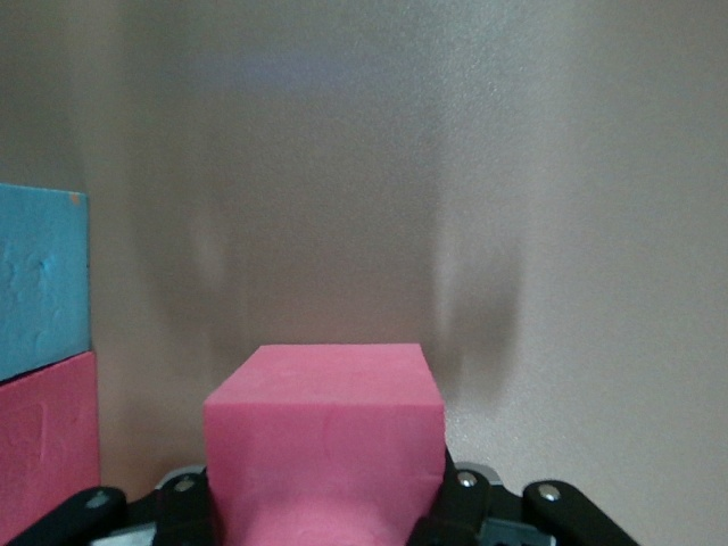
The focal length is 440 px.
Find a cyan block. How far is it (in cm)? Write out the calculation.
Location: (43, 222)
Edge pixels: (44, 189), (44, 364)
Size in the image = 364 - 189 = 175 px
Physical size ≈ 6.0 cm
Distance = focal length × physical size / size in the image = 440 × 6.0 / 175 = 15.1 cm
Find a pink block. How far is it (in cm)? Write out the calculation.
Location: (324, 435)
Edge pixels: (206, 445), (444, 445)
Size in the image = 444 - 206 = 238 px
Physical size ≈ 5.7 cm
Distance = focal length × physical size / size in the image = 440 × 5.7 / 238 = 10.5 cm
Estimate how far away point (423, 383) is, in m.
0.119
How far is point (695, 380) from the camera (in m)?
0.158
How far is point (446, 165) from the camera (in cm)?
15.7
